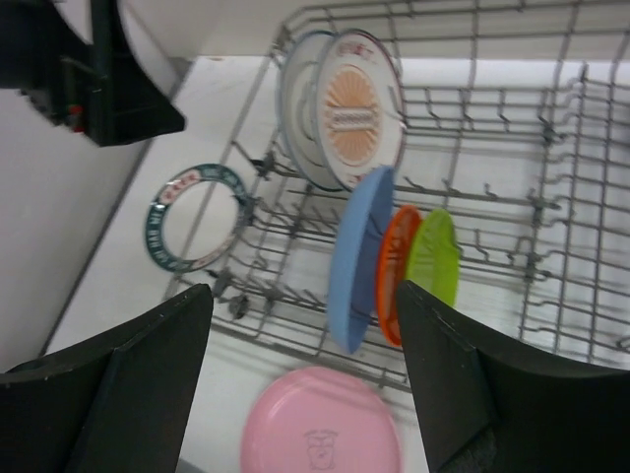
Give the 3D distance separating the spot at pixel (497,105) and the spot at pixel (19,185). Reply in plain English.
That's roughly 78.1 cm.
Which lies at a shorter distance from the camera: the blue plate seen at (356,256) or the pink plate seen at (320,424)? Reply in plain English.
I'd say the blue plate.
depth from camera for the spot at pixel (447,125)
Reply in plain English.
It's roughly 57.2 cm from the lens.
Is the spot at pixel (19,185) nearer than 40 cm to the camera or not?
no
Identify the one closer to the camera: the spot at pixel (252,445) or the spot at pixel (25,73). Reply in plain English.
The spot at pixel (25,73) is in front.
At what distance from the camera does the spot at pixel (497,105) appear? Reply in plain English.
Looks like 54.9 cm.
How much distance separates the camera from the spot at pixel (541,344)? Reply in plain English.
I'd say 43.1 cm.
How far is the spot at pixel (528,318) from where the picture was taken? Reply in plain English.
About 44.6 cm from the camera.
